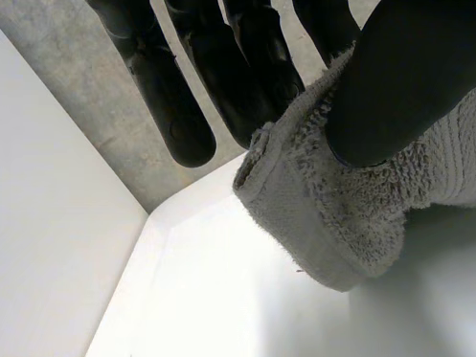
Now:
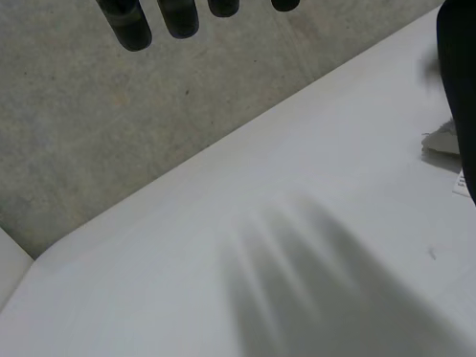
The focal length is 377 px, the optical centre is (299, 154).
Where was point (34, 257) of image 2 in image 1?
[148, 212]
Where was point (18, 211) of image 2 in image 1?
[136, 168]
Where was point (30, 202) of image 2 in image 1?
[145, 160]
